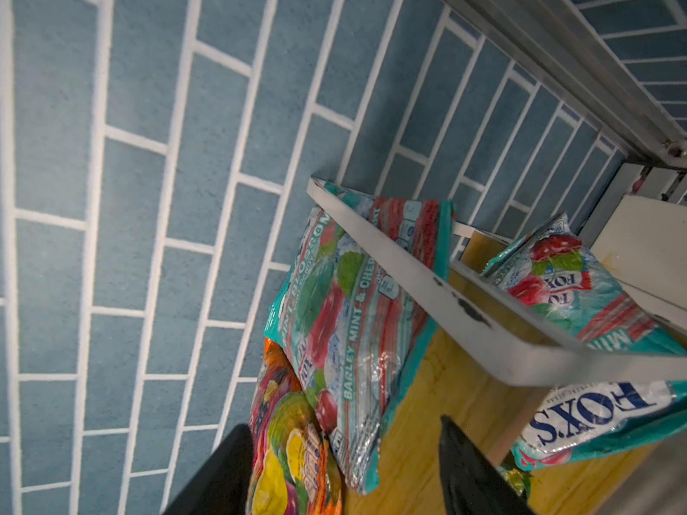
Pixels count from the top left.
Of point [421, 60] and point [384, 343], the more remote from the camera is point [421, 60].
Point [169, 333] appears at a camera distance of 25.5 cm.
Of the two, point [148, 98] and point [557, 26], the one nearest the camera is point [148, 98].
The estimated depth of point [211, 294] from the camera is 25.5 cm.
From point [557, 26] to point [211, 294] it is 35.3 cm.
Taking depth into account, point [421, 60] and point [148, 98] are 20.3 cm apart.
